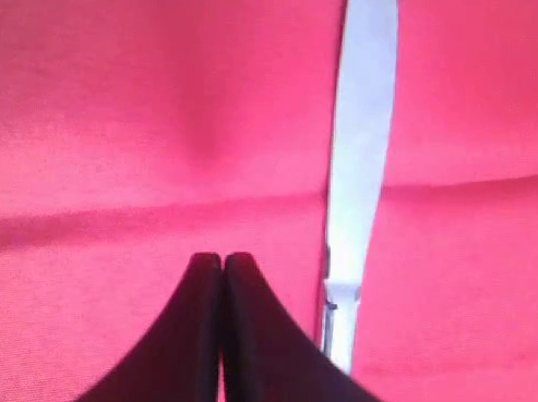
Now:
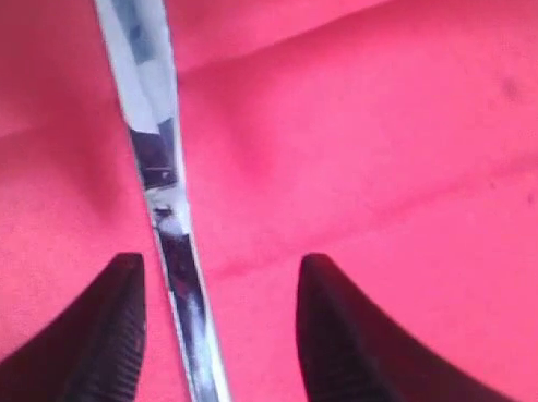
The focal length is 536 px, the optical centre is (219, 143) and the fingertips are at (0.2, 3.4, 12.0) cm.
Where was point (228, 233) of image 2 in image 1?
[382, 339]
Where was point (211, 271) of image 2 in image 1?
[358, 365]
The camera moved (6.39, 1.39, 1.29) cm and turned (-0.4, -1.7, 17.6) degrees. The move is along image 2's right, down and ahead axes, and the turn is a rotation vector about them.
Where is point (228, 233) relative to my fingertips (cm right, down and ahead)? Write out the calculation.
In image 1: (382, 339)
Lens distortion: small
With the camera's turn undone = (382, 339) rotated by (0.4, 1.7, -17.6) degrees = (451, 276)
Disparity in x = 451 − 228 = 223 px
Pixels from centre = 451 − 219 = 232 px
Depth = (focal length × move right − pixels from centre × move ahead) ÷ disparity = (536 × 6.39 − 232 × 1.29) ÷ 223 = (3425.04 − 299.28) ÷ 223 = 3125.76 ÷ 223 = 14.0 cm
Right of the camera = (x − centre x) × depth ÷ focal length = (228 − 219) × 14.0 ÷ 536 = 0.2 cm
Down from the camera = (y − centre y) × depth ÷ focal length = (233 − 143) × 14.0 ÷ 536 = 2.4 cm
Offset = (right, down, depth) − fingertips = (0.2, 2.4, 14.0) − (0.2, 3.4, 12.0) = (0.0, -1.0, 2.0) cm
Would the fingertips close on that exact spot? no
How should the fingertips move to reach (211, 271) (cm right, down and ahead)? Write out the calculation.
In image 1: (358, 365)
Lens distortion: small
With the camera's turn undone = (358, 365) rotated by (0.4, 1.7, -17.6) degrees = (435, 308)
Disparity in x = 435 − 211 = 224 px
Pixels from centre = 435 − 219 = 216 px
Depth = (focal length × move right − pixels from centre × move ahead) ÷ disparity = (536 × 6.39 − 216 × 1.29) ÷ 224 = (3425.04 − 278.64) ÷ 224 = 3146.4 ÷ 224 = 14.0 cm
Right of the camera = (x − centre x) × depth ÷ focal length = (211 − 219) × 14.0 ÷ 536 = -0.2 cm
Down from the camera = (y − centre y) × depth ÷ focal length = (271 − 143) × 14.0 ÷ 536 = 3.3 cm
Offset = (right, down, depth) − fingertips = (-0.2, 3.3, 14.0) − (0.2, 3.4, 12.0) = (-0.4, -0.1, 2.0) cm
Would the fingertips close on that exact spot? no
